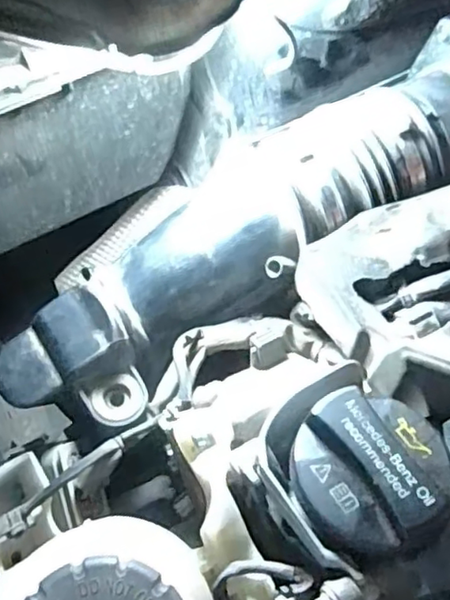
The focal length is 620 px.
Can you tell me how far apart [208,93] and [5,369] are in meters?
0.222

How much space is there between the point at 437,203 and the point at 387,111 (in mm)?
59

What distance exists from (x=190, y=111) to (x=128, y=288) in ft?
0.553

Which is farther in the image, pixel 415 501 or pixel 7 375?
pixel 7 375

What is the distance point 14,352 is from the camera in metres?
0.313

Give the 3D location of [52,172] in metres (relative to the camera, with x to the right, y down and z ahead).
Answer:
(-0.101, -0.075, 0.366)

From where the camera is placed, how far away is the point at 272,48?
1.243 ft

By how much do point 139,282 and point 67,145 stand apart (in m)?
0.103

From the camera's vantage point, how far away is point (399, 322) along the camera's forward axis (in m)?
0.298

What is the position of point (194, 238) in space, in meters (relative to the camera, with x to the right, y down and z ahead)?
(-0.015, -0.031, 0.312)

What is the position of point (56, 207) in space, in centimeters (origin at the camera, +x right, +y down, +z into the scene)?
(-10.8, -5.9, 39.9)

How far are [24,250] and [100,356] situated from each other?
30.4 centimetres

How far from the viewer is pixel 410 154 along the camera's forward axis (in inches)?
12.68

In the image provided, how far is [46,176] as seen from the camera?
1.205 feet

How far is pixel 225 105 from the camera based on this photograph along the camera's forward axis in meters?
0.411

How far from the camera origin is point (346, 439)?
232 mm

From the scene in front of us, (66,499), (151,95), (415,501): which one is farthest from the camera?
(151,95)

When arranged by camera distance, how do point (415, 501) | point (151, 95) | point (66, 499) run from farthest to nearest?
1. point (151, 95)
2. point (66, 499)
3. point (415, 501)

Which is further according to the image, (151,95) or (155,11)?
(151,95)

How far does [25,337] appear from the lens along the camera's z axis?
315 mm

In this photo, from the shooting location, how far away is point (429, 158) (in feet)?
1.068

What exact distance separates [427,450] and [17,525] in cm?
19.3
